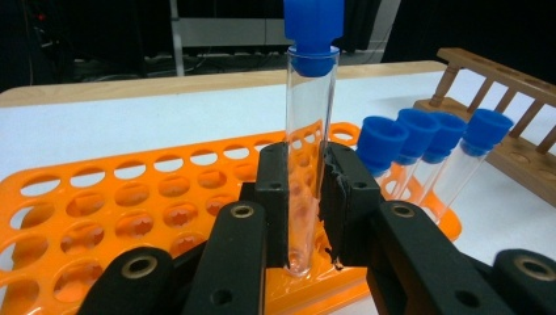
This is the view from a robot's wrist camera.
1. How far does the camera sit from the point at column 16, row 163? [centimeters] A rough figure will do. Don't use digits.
twenty-three centimetres
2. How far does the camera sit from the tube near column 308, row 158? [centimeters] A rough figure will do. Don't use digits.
eight centimetres
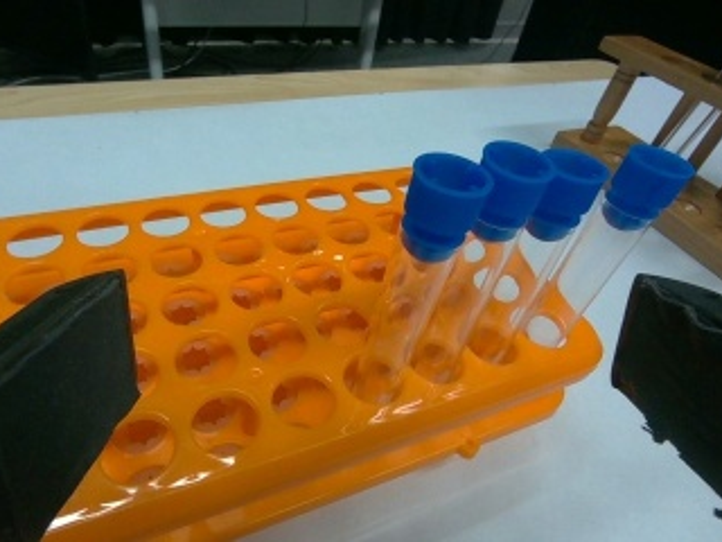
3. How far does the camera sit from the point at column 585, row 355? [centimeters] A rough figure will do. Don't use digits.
seventeen centimetres
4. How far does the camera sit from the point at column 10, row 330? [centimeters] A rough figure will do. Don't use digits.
six centimetres
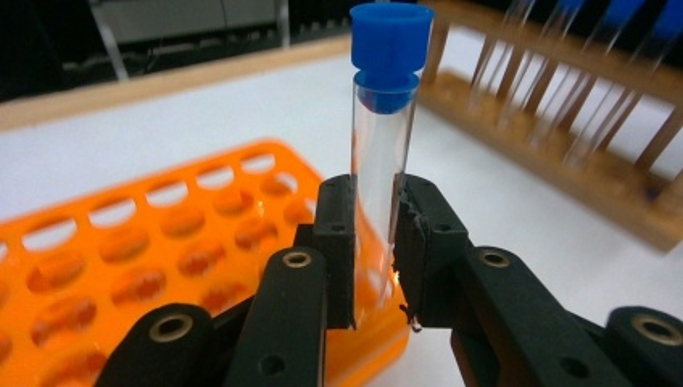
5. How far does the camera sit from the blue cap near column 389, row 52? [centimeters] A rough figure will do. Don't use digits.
six centimetres
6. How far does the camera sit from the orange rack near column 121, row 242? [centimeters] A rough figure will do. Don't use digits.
fourteen centimetres
